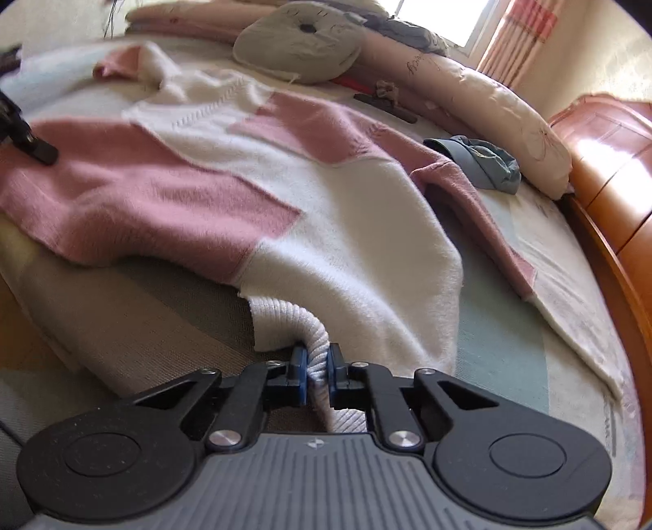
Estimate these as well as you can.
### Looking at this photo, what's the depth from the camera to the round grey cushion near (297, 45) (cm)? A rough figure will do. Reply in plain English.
The range from the camera to the round grey cushion near (297, 45) is 57 centimeters.

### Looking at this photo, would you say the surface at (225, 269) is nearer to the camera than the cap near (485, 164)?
Yes.

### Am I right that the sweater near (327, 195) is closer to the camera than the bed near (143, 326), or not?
No.

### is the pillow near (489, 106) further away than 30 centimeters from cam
Yes.

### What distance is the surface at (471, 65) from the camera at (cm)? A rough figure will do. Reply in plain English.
In this image, the depth of the surface at (471, 65) is roughly 170 centimeters.

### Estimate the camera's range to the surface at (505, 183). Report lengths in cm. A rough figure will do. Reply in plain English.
The estimated depth of the surface at (505, 183) from the camera is 53 centimeters.

